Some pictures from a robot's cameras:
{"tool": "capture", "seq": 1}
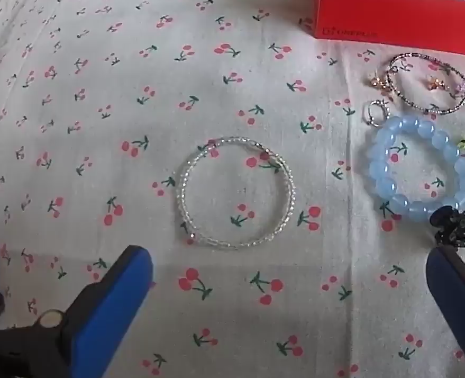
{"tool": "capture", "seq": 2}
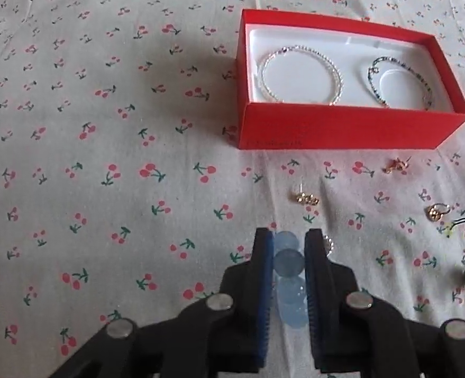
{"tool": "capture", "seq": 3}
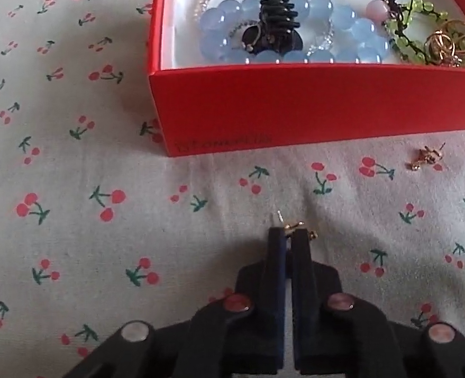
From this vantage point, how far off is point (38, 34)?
16.6cm

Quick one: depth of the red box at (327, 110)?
12.2cm

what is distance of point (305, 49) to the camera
12.4cm

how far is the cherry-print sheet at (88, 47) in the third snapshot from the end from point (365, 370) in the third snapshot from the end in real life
29.2cm

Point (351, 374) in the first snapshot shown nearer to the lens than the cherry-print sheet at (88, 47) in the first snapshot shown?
yes

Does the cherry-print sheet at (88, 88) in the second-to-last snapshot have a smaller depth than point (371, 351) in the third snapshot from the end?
no

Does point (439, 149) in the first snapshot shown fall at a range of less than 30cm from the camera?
yes

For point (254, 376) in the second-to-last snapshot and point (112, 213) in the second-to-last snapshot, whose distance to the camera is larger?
point (112, 213) in the second-to-last snapshot

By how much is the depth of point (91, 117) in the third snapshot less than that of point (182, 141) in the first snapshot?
4.9cm

